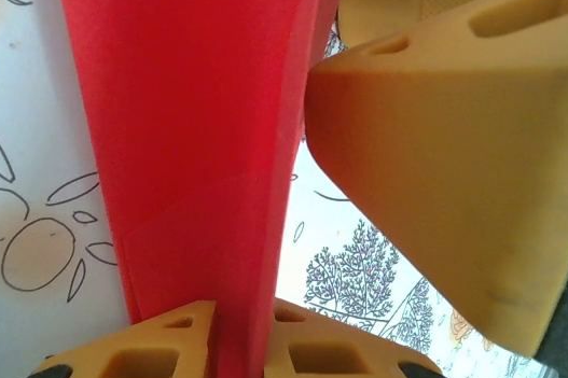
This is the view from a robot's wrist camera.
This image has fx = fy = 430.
Vertically, in the tool's frame, how far is it from the tool tip's line to the paper near <3, 276>? Answer in centimeters.
Up 2.5 centimeters
Is the paper near <3, 276> to the gripper's left or to its right?
Left
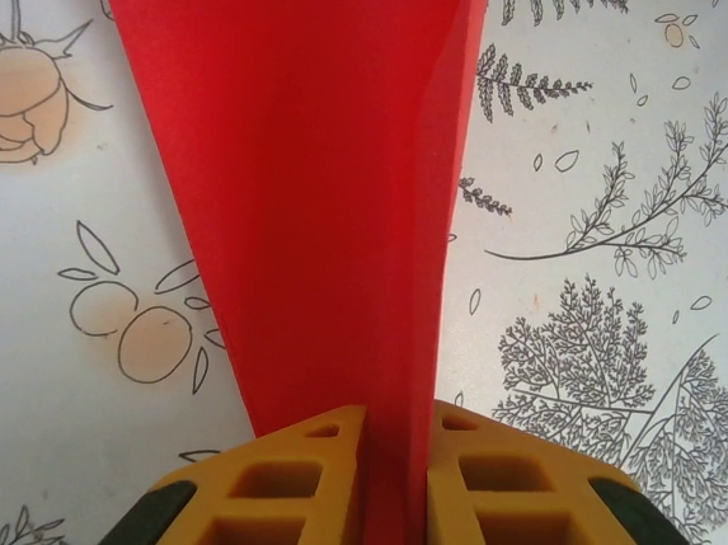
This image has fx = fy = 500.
Vertically, in the tool's frame, how far is it from the tool tip's line to the red strip? Answer in centimeters.
Up 6.1 centimeters
Is the paper near <628, 170> to the gripper's left or to its right?
Right
